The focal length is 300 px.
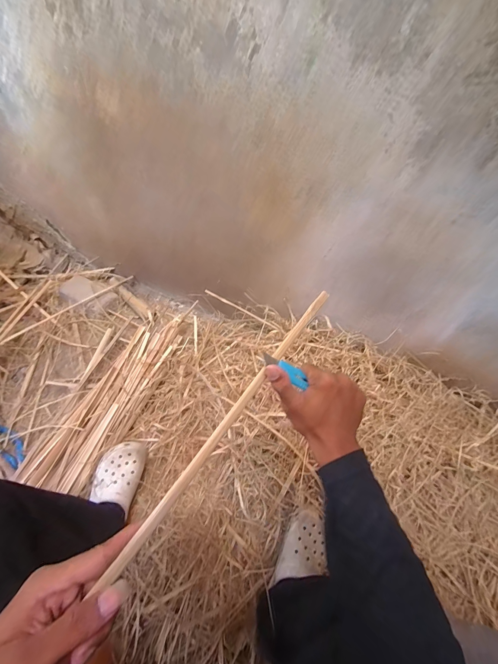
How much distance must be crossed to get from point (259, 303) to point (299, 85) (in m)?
0.554

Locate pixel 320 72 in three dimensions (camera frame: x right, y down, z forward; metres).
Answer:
(0.119, -0.432, 0.501)

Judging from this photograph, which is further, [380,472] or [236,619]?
[380,472]

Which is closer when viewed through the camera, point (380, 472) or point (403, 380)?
point (380, 472)

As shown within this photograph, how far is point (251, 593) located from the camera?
65.0 cm

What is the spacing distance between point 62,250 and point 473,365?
1.518m

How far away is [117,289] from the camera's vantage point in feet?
3.725

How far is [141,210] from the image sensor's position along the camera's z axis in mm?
925

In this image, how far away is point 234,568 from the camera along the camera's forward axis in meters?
0.655

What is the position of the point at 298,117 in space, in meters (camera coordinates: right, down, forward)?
(0.093, -0.401, 0.563)

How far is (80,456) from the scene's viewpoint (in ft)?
2.425

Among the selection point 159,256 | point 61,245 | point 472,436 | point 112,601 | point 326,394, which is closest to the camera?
point 112,601

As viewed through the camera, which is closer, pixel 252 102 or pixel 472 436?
pixel 252 102

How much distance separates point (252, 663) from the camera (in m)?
0.591

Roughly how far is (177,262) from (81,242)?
0.434 meters

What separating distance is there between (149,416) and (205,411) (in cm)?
15.7

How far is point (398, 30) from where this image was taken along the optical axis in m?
0.430

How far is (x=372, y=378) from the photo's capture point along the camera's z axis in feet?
2.860

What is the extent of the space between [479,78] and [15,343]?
130.9 centimetres

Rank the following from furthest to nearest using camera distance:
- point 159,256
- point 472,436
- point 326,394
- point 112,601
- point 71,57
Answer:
point 159,256 > point 472,436 > point 71,57 > point 326,394 > point 112,601

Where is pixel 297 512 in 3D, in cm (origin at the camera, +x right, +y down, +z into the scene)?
(10.9, 40.9, 67.9)

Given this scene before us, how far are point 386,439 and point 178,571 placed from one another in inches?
22.85

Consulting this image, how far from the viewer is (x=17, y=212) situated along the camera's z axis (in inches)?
45.19
